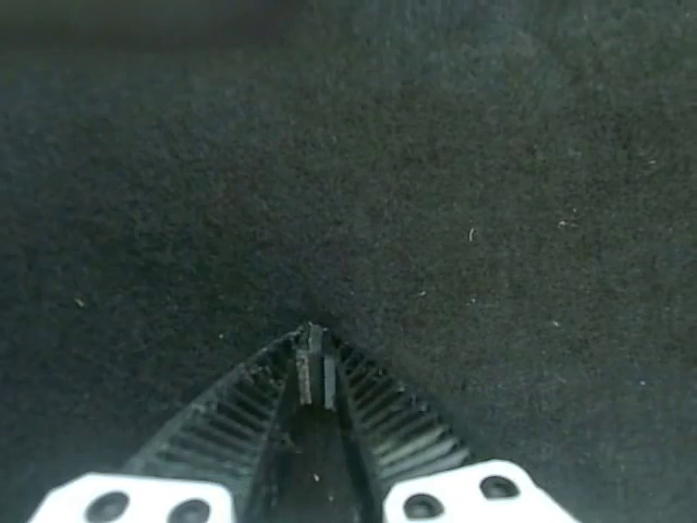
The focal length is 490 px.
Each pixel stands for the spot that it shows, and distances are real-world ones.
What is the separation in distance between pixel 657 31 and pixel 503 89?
4.1cm

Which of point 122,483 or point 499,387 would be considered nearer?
point 122,483

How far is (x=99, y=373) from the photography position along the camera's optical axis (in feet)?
0.396

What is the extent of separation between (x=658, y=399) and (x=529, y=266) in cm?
4.9

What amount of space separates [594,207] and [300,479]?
0.101 meters

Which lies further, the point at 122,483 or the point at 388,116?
the point at 388,116

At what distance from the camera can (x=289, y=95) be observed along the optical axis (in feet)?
0.395

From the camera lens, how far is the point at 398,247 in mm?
124

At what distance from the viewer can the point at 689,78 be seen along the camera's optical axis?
12.1cm

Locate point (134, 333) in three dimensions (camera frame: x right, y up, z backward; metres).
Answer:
(-0.051, -0.019, -0.121)

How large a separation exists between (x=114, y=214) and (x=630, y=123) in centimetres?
12.9

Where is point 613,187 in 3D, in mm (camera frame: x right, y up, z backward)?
(68, 17, -126)

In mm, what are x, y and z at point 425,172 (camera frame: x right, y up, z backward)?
(21, 20, -124)

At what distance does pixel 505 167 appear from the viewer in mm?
124

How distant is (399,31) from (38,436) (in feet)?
0.433

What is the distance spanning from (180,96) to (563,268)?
104mm

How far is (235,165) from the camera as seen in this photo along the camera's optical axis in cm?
12.1

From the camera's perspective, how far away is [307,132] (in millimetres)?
121

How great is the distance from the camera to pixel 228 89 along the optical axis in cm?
11.9

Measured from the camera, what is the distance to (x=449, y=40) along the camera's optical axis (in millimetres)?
121
